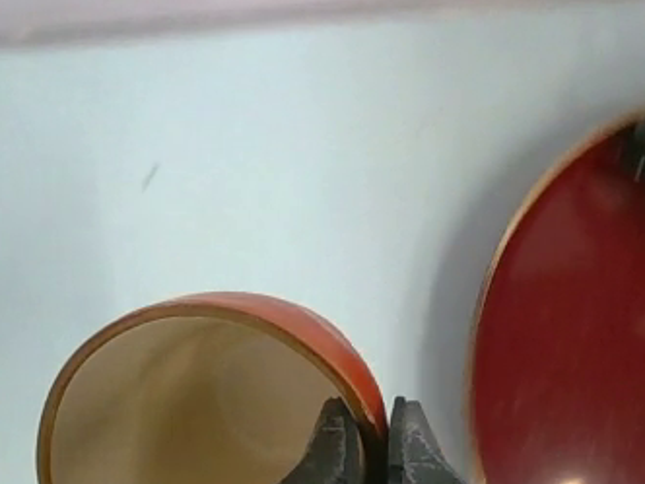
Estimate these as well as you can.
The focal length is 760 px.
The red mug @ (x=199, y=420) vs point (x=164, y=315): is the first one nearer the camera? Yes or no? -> No
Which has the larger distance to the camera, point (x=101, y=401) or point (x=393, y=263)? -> Point (x=393, y=263)
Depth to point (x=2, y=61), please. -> 13.4 in
